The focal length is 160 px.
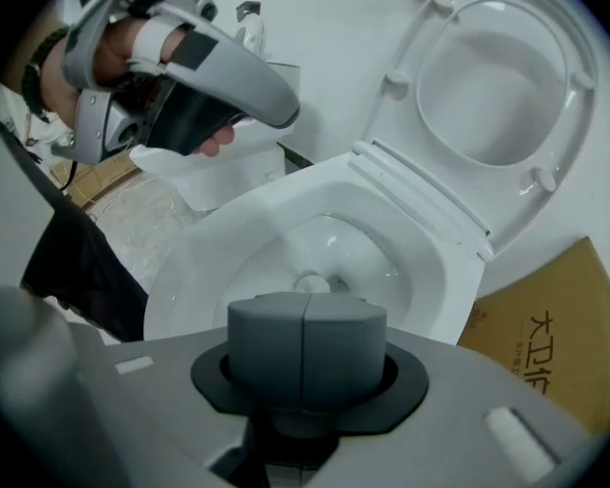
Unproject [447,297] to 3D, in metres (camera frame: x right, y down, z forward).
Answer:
(0.193, 0.074, 0.161)

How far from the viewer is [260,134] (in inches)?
22.88

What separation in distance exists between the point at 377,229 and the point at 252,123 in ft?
2.023

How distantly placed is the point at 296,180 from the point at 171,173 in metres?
0.632

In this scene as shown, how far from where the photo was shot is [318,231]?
369 mm

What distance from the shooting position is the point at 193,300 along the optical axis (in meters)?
0.158

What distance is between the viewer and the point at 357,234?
366 mm

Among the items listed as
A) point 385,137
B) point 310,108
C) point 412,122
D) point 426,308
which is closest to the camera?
point 426,308

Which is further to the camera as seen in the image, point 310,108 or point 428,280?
point 310,108

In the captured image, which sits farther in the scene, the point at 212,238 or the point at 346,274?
the point at 346,274

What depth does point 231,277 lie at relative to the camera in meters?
0.224

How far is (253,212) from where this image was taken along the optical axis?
213 millimetres

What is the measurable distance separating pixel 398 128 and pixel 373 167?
0.316 ft

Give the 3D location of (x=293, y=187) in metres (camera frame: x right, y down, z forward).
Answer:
(-0.019, -0.093, 0.248)

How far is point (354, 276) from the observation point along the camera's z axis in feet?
1.330

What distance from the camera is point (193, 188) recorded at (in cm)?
63.4

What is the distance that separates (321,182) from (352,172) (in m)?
0.077

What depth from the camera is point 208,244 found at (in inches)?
7.14

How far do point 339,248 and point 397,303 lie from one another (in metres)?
0.189

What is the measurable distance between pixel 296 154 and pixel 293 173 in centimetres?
84.8

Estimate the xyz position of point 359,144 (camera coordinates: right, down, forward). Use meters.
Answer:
(0.118, -0.221, 0.302)

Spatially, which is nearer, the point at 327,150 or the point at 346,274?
the point at 346,274

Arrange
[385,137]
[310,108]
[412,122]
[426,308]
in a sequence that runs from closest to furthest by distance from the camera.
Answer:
[426,308]
[412,122]
[385,137]
[310,108]
